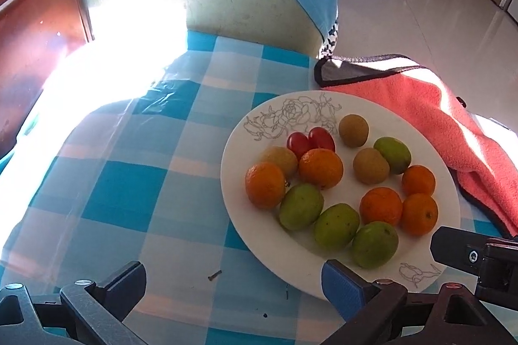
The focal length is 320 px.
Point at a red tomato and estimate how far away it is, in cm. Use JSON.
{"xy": [320, 138], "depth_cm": 25.3}
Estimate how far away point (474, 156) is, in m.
0.236
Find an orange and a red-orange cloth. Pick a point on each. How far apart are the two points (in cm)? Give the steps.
Orange: at (320, 166), depth ≈ 22.6 cm
Red-orange cloth: at (417, 95), depth ≈ 29.6 cm
Offset in the image plane ≈ 16.2 cm
Depth offset = 29.6 − 22.6 = 7.0 cm
Distance = √(offset in the image plane² + depth offset²) = √(16.2² + 7.0²) = 17.6 cm
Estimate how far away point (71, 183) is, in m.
0.246
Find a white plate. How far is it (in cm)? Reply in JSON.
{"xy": [294, 258], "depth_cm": 20.5}
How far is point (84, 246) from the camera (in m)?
0.215
